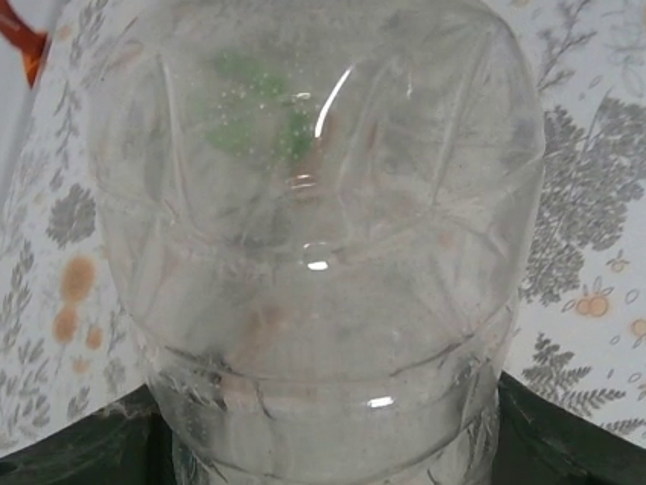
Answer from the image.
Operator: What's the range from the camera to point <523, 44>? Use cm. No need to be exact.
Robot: 39 centimetres.
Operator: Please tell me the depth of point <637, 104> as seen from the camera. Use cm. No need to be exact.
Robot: 35 centimetres.
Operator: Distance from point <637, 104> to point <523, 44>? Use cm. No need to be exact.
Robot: 8 centimetres.
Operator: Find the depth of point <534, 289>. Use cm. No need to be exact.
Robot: 35 centimetres.
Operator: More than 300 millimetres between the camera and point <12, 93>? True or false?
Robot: True.
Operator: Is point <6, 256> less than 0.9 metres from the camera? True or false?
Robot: True.
